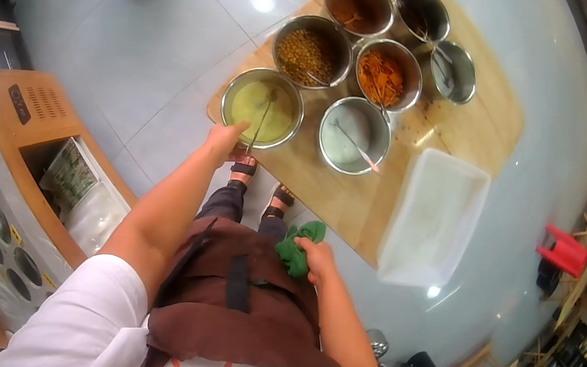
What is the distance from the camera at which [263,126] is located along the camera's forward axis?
1.867 feet

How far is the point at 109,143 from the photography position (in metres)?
0.976

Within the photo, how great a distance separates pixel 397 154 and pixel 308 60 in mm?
318

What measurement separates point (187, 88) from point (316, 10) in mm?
675

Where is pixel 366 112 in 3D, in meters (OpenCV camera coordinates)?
(0.177, -0.168, 0.584)

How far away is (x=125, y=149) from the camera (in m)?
1.000

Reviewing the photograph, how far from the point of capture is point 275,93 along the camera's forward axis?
0.551m

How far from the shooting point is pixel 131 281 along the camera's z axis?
0.192 metres

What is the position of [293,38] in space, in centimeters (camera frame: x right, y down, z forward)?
(0.6, -31.3, 49.7)

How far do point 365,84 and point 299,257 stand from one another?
1.334 feet

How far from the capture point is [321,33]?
0.507 m

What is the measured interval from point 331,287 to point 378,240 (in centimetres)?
30.5

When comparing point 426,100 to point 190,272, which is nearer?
point 190,272

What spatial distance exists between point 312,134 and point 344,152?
0.276ft

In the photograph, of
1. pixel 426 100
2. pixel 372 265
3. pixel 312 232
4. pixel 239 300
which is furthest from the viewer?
pixel 372 265

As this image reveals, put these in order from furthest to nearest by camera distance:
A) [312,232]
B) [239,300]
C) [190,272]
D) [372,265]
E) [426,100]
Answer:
[372,265]
[426,100]
[312,232]
[190,272]
[239,300]

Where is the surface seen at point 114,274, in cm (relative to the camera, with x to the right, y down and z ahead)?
(-15.7, 8.2, 17.7)

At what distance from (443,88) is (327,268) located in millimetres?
549

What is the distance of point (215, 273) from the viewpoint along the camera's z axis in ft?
1.309

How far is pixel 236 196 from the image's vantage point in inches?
39.09

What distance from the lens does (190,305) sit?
22.1 cm

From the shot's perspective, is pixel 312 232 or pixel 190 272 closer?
pixel 190 272
